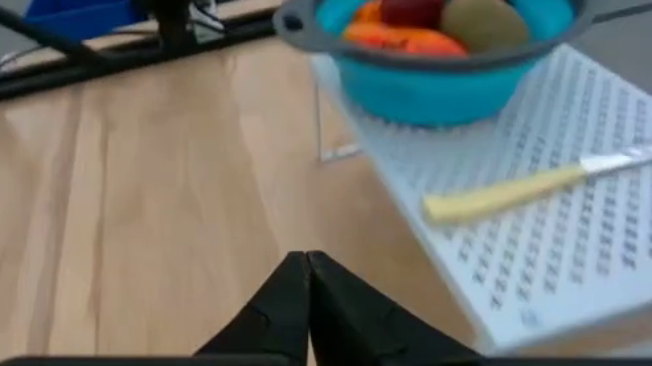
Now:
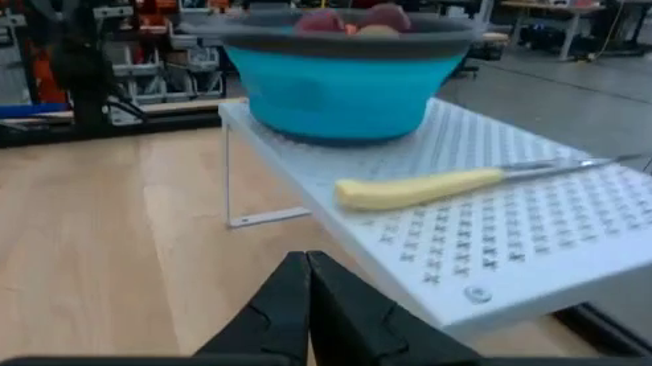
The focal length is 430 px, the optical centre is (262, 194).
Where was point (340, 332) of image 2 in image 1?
on the gripper
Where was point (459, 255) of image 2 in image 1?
[525, 275]
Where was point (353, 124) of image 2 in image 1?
[442, 116]
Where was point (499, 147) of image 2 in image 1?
[595, 118]
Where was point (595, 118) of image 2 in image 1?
out of view
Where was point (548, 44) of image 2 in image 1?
out of view
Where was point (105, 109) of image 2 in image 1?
[188, 27]
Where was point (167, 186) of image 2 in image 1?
[258, 115]
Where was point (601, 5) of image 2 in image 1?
out of view
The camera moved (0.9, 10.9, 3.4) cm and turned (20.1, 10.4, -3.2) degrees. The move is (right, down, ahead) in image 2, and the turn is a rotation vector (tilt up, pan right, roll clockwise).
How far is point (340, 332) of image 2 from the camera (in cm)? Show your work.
In image 1: it moves with the camera, so can't triangulate
Depth by eye: about 7.3 cm
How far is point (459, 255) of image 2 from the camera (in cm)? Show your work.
In image 1: (525, 275)
Lens distortion: small
Corrected for the turn = (525, 275) rotated by (-20.1, -10.4, 3.2) degrees = (446, 447)
Shift in y = 447 - 255 = 192 px
Pixels from centre = 447 - 194 = 253 px
Depth = (focal length * move down - pixels from centre * move ahead) / shift = (430 * 10.9 - 253 * 3.4) / 192 = (4687 - 860.2) / 192 = 3826.8 / 192 = 19.9 cm
